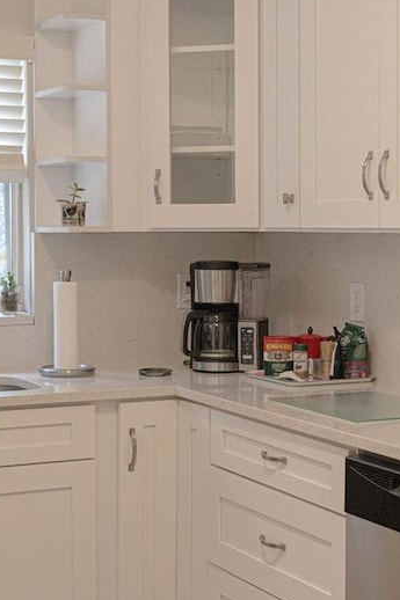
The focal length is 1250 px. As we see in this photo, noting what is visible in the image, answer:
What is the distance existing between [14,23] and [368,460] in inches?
81.3

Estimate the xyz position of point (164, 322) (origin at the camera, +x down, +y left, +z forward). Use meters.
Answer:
(0.08, 0.13, 4.40)

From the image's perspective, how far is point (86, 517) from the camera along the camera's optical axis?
12.2ft

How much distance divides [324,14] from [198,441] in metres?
1.29

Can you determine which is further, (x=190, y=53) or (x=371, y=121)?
(x=190, y=53)

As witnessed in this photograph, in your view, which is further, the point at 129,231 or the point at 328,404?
the point at 129,231

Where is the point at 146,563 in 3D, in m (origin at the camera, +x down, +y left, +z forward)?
(0.81, 0.16, 3.81)

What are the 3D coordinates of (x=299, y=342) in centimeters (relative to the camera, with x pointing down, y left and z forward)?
(13, -31, 383)

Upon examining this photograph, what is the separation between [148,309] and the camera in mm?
4365

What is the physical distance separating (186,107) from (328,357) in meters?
0.91

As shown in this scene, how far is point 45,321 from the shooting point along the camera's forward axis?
4227 millimetres

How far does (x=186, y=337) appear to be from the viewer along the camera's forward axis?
4.12m

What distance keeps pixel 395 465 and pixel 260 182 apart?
1351 mm

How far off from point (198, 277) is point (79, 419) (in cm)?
68

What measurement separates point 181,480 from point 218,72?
4.18 ft

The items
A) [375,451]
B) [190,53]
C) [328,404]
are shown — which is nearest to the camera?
[375,451]

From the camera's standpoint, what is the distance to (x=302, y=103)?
3.63m

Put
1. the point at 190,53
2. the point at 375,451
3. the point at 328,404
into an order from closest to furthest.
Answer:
the point at 375,451
the point at 328,404
the point at 190,53

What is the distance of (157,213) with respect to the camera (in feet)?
13.0

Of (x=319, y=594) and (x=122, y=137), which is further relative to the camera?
(x=122, y=137)

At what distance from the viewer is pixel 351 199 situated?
11.2 ft

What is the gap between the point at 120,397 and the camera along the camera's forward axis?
3719mm

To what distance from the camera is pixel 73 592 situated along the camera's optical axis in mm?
3716
